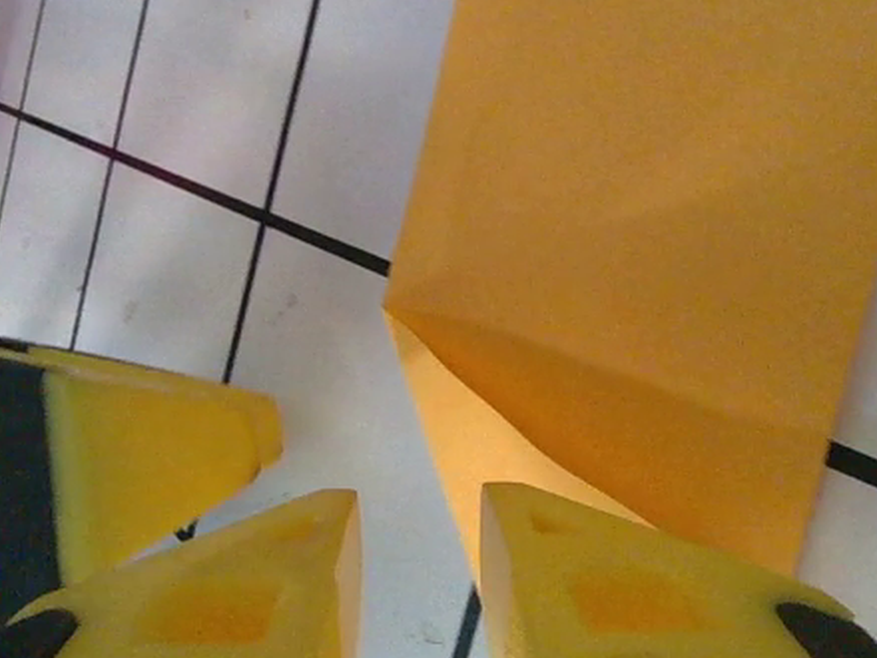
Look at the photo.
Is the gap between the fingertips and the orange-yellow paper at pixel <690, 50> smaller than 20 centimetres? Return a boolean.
True
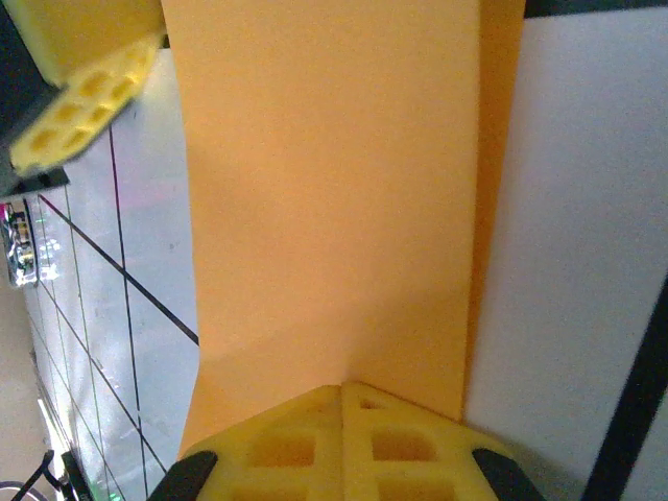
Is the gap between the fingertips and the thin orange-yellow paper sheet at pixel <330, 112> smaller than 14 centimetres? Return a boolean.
True
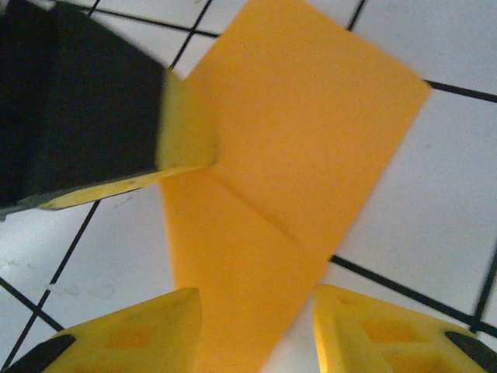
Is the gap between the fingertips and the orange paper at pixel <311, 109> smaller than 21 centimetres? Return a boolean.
True
